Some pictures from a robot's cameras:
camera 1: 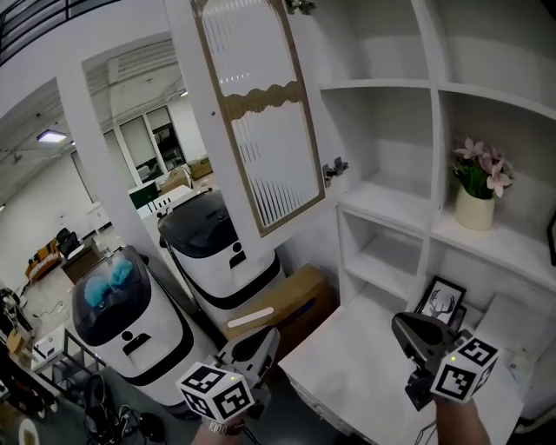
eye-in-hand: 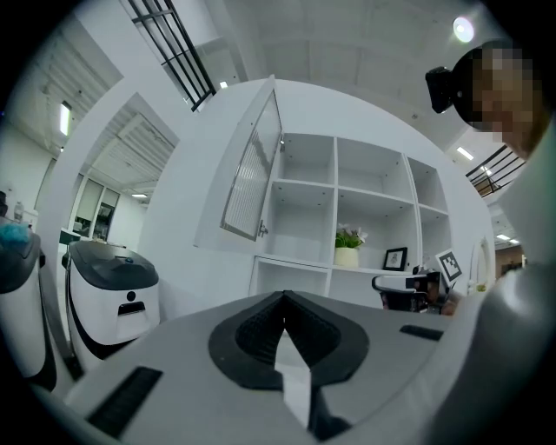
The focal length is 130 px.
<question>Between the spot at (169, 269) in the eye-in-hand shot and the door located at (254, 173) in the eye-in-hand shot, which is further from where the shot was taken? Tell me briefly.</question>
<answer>The spot at (169, 269) in the eye-in-hand shot, by depth.</answer>
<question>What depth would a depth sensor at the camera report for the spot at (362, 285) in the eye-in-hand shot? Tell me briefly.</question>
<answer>Roughly 60.0cm.</answer>
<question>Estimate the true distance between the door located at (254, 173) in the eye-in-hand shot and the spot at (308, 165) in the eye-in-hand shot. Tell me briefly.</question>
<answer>roughly 56.5cm</answer>
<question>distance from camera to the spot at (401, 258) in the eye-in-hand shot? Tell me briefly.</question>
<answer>I'd say 47.1cm.</answer>
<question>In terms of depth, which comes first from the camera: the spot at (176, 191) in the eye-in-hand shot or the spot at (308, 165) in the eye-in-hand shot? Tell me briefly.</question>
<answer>It looks like the spot at (308, 165) in the eye-in-hand shot is nearer.</answer>
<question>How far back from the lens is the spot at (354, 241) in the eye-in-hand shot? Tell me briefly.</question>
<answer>Approximately 52.6cm.</answer>
